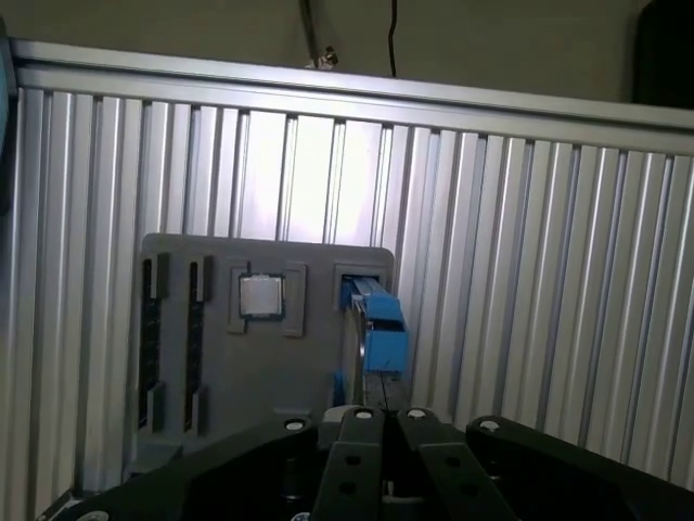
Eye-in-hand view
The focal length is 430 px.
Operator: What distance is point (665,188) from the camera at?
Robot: 36.2 cm.
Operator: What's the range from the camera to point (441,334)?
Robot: 36.3 cm.
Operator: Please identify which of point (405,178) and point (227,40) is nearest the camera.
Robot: Point (405,178).
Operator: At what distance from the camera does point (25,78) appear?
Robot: 34.2 cm.
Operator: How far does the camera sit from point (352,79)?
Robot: 34.5 cm.
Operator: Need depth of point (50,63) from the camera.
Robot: 34.1 cm.
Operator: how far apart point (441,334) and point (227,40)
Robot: 96.4 cm.
